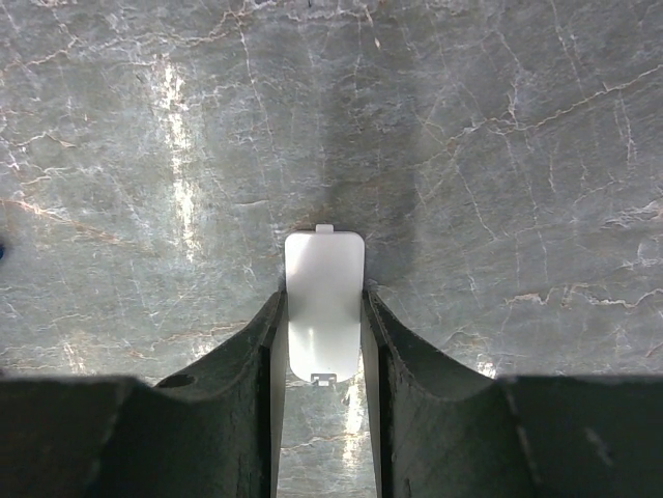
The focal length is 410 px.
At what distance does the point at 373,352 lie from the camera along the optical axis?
10.0 cm

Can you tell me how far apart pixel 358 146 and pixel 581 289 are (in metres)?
0.100

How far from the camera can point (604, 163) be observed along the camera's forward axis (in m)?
0.128

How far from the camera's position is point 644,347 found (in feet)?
0.529

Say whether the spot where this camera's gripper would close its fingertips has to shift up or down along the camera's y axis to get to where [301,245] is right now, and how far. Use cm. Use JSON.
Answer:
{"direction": "up", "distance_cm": 2.0}

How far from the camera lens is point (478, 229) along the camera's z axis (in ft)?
0.456

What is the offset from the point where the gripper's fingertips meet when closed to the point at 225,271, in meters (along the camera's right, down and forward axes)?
(-0.036, -0.010, -0.002)

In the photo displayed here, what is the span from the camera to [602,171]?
130 mm

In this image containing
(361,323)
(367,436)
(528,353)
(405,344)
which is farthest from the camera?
(367,436)

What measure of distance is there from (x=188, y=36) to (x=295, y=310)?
92mm

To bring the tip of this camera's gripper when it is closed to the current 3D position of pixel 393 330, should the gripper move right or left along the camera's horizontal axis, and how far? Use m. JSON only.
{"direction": "right", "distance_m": 0.018}

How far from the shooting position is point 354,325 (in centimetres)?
14.8

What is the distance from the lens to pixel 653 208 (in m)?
0.135

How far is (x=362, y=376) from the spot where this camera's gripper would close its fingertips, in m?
0.043

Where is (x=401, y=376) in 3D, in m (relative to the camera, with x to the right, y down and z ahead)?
(0.013, 0.023, 0.075)

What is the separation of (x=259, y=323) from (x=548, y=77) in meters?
0.109

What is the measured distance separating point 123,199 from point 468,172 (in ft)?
0.375

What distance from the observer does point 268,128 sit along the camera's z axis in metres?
0.124

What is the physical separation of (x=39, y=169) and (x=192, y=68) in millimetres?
62

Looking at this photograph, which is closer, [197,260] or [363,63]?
[363,63]

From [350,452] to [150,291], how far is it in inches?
4.65

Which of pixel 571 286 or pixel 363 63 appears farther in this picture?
pixel 571 286

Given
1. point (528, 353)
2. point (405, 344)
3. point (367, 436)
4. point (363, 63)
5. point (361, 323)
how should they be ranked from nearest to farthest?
point (405, 344)
point (363, 63)
point (361, 323)
point (528, 353)
point (367, 436)

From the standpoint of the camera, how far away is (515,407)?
0.110 feet

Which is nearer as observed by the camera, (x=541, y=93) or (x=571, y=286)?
(x=541, y=93)

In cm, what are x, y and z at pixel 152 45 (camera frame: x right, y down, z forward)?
(-5.0, -5.8, 11.4)

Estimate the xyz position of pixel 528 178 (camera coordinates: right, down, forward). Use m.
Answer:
(0.065, -0.023, 0.131)
